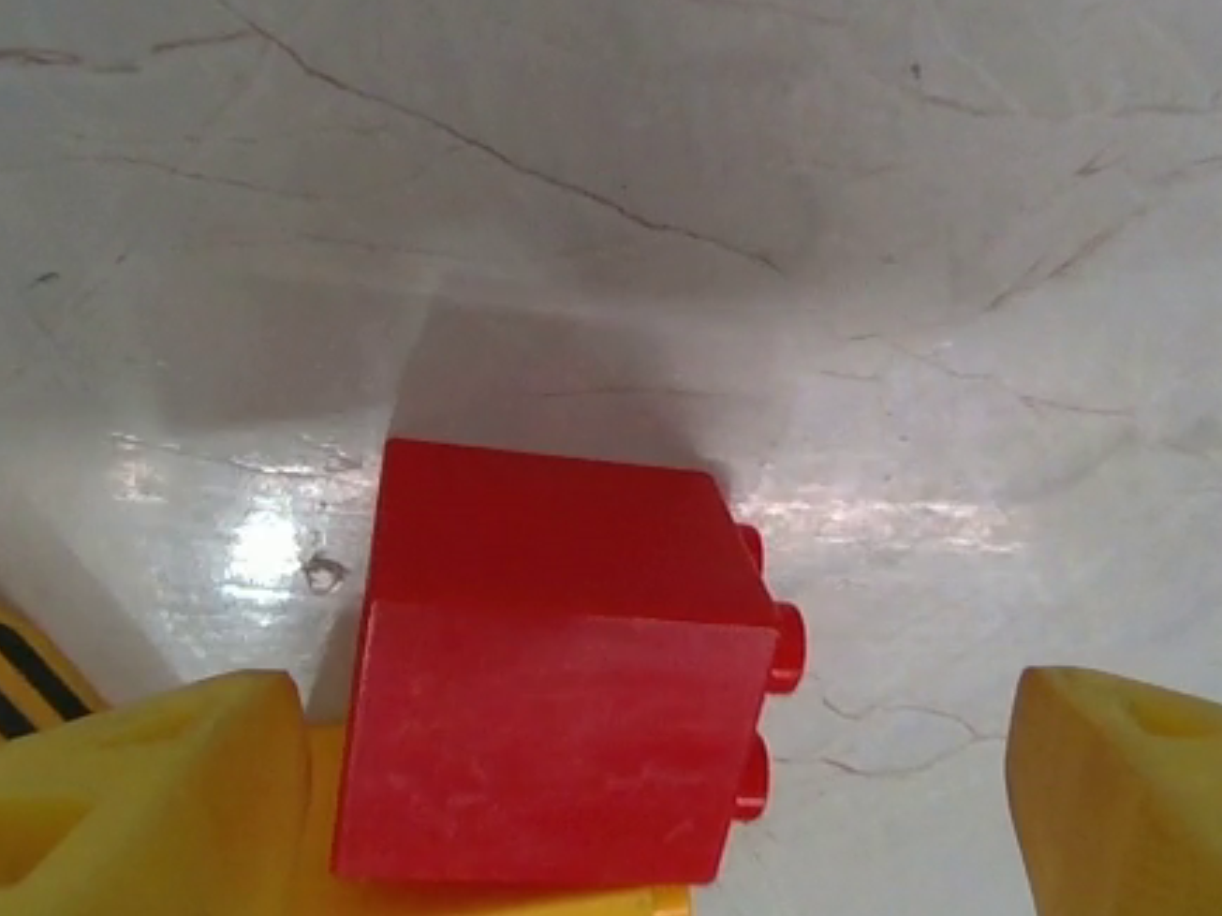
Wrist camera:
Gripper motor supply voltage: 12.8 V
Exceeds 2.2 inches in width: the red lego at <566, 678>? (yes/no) No.
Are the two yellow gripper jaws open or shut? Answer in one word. Open
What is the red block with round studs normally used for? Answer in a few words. Building things in play
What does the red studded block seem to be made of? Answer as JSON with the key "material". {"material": "plastic"}
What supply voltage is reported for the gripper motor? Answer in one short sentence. The gripper motor supply voltage is 12.8 V.
